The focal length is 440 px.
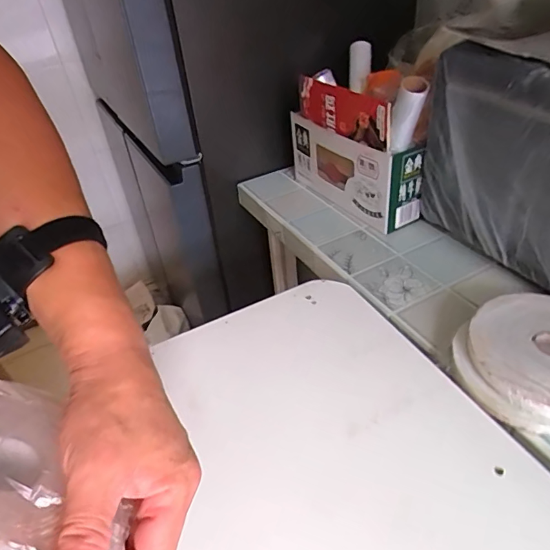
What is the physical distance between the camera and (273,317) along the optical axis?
23.80 inches

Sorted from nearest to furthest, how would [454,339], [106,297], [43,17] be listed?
[106,297] → [454,339] → [43,17]

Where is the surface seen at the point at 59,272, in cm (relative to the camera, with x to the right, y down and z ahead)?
(-14.1, -0.1, 28.8)

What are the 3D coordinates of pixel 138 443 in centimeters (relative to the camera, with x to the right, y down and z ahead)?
(-7.8, 9.6, 25.1)

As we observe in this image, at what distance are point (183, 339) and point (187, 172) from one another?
0.417 meters

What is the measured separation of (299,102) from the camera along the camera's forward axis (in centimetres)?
77.7

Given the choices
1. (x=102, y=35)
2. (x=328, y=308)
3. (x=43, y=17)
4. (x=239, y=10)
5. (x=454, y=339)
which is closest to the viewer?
(x=454, y=339)

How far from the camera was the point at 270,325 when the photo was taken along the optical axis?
597 millimetres

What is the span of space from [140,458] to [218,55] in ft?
2.948

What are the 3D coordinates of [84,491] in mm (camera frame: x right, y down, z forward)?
(-100, 113, 230)

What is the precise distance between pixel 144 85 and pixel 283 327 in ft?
1.610

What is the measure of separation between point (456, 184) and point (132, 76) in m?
0.603

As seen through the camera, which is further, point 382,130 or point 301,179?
point 301,179

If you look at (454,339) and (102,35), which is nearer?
(454,339)

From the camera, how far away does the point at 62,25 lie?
1242 mm

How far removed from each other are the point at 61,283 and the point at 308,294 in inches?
15.26

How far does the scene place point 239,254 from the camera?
3.384 ft

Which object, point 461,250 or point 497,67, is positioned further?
point 461,250

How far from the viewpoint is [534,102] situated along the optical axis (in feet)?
1.590

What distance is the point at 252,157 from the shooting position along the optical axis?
1024 millimetres

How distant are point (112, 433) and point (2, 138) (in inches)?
8.34

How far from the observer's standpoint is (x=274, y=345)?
57.8 centimetres

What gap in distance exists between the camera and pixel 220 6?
2.752 ft
